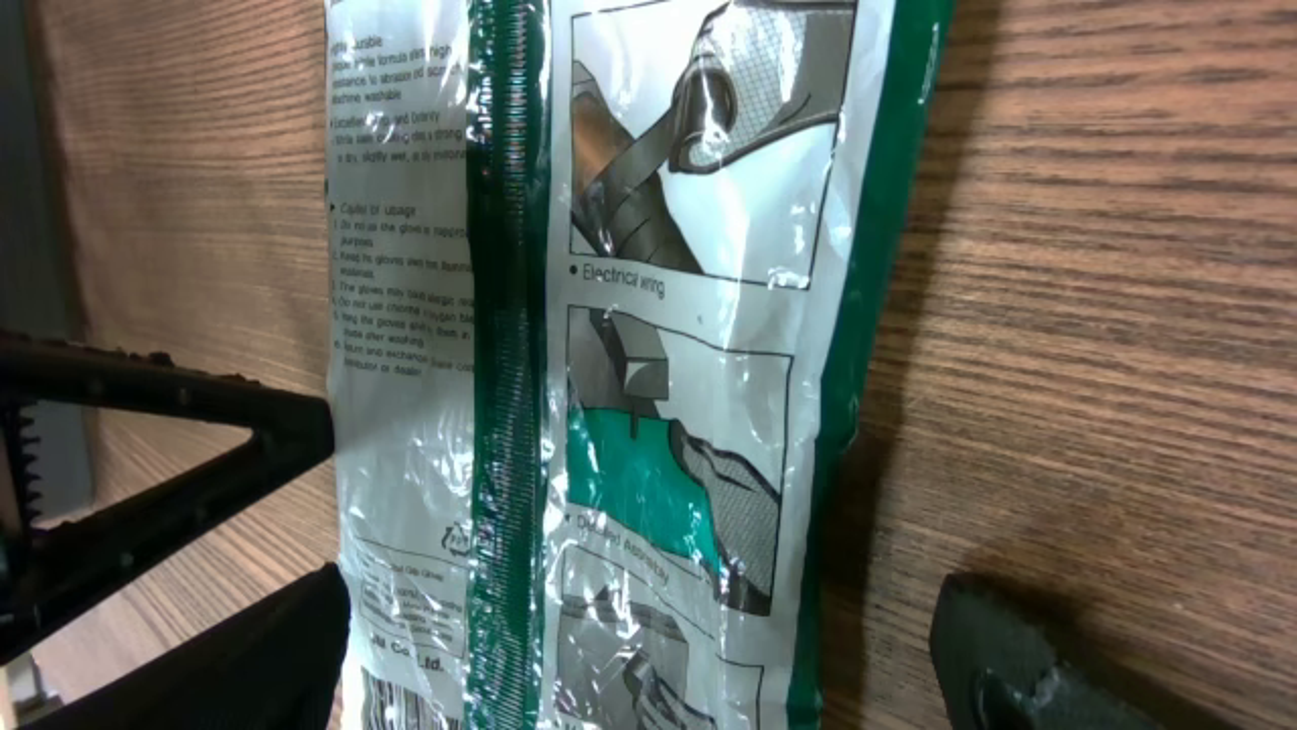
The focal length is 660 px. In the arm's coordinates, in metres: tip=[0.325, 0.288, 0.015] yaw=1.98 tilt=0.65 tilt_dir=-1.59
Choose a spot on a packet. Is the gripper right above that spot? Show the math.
Packet: pixel (623, 163)
Going straight down, the gripper lands at: (665, 586)
Gap right in the image ≈ -0.006 m
Gap up in the image ≈ 0.062 m
Image right, in the arm's axes = (cos(yaw), sin(yaw)) = (cos(1.98), sin(1.98)) = (-0.398, 0.917)
Image up, in the arm's axes = (-sin(yaw), cos(yaw)) = (-0.917, -0.398)
Move = gap right · image right + gap up · image up = -0.006 · (-0.398, 0.917) + 0.062 · (-0.917, -0.398) = (-0.054, -0.030) m
Target = tip + move = (0.325, 0.288) + (-0.054, -0.030) = (0.271, 0.258) m
Length of the move = √((-0.054)² + (-0.030)²) = 0.062 m
Lined up (within 0.02 m)? 0.062 ≥ 0.02, so no
